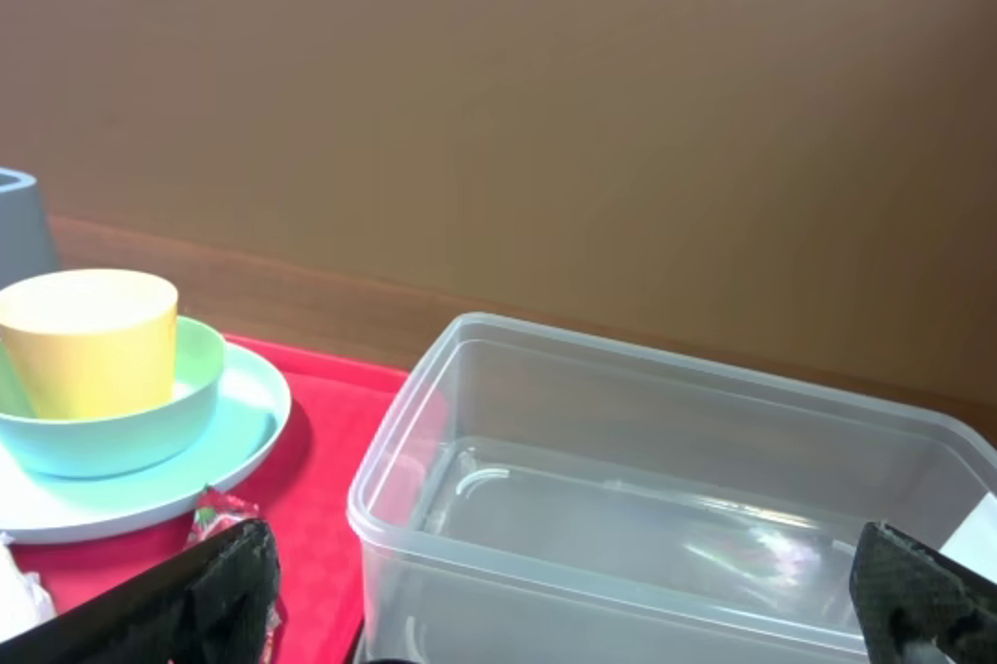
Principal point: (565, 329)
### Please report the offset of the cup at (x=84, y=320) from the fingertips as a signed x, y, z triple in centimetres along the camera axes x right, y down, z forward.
(-23.6, -4.0, 19.6)

